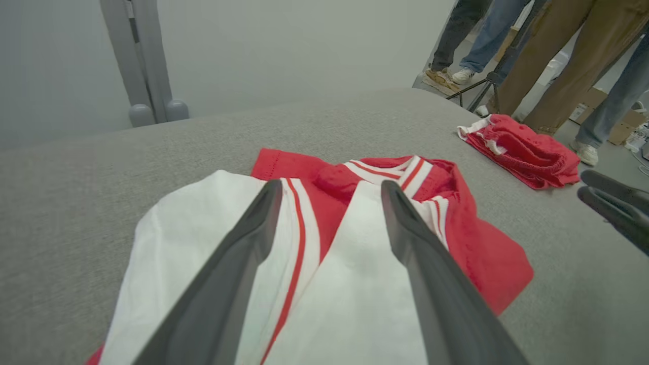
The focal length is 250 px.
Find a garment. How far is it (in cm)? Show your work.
Location: (528, 153)
Opposite edges: (480, 120), (571, 183)
Apparent size = √((571 - 480)² + (183 - 120)²) = 111 px
True size ≈ 15.5 cm
Depth = focal length · true size / apparent size = 250 · 15.5 / 111 = 34.9 cm
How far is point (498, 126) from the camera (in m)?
0.37
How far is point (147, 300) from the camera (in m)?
0.12
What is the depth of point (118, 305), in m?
0.12
